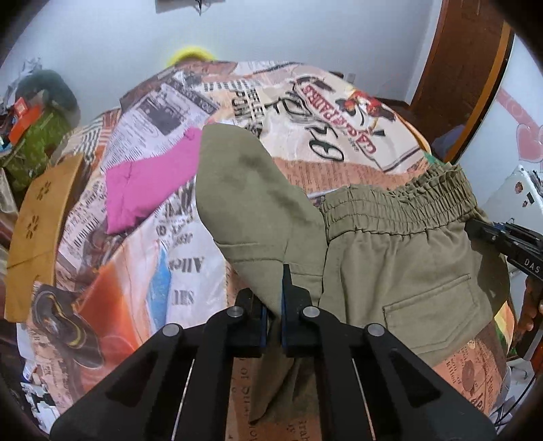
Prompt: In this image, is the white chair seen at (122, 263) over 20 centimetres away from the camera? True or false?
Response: I don't see the white chair anywhere in the frame.

Prompt: Give the pixel coordinates of the elastic waistband.
Response: (397, 207)

Prompt: Any newspaper-print blanket in view? True or false?
Response: True

Prompt: Point to the olive-green pants.
Response: (400, 257)

Prompt: Does the surface at (358, 100) appear deeper in the image than the pink garment? True or false?
Response: True

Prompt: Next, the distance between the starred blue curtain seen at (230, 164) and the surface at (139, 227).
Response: This image doesn't seem to have a starred blue curtain in it.

